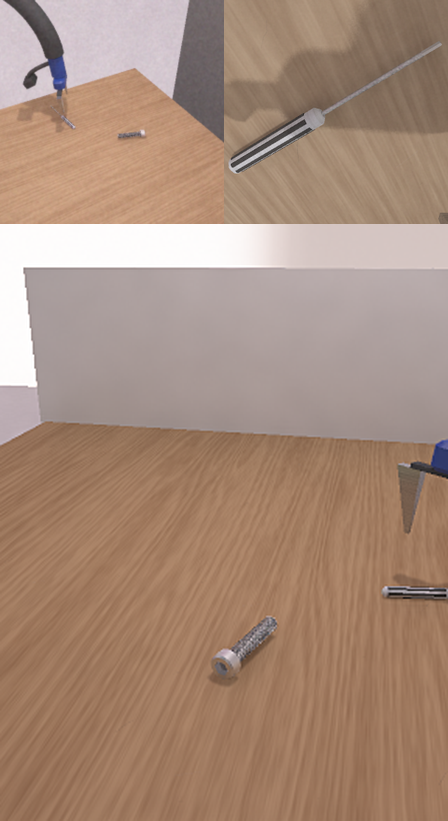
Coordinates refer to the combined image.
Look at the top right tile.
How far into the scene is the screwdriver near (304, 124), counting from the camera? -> 15.8 centimetres.
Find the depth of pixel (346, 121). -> 17.3 centimetres.
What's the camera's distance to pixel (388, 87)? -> 16.2 centimetres.
